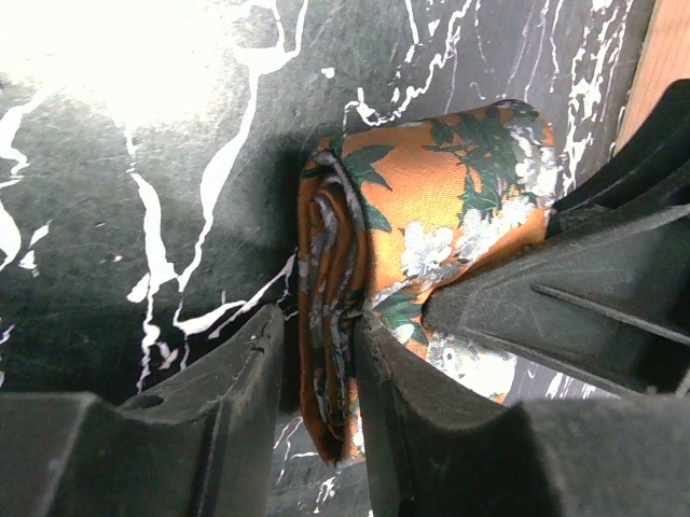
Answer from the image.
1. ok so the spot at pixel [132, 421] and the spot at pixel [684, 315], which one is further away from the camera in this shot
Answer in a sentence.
Of the spot at pixel [132, 421] and the spot at pixel [684, 315], the camera is farther from the spot at pixel [684, 315].
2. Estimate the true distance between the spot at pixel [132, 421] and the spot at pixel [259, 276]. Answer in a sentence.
Measured in 3D, the distance from the spot at pixel [132, 421] to the spot at pixel [259, 276] is 10.4 cm.
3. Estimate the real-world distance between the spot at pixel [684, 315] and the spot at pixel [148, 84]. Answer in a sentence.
The actual distance between the spot at pixel [684, 315] and the spot at pixel [148, 84] is close to 16.6 cm.
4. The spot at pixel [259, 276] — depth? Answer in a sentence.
The depth of the spot at pixel [259, 276] is 14.2 cm.
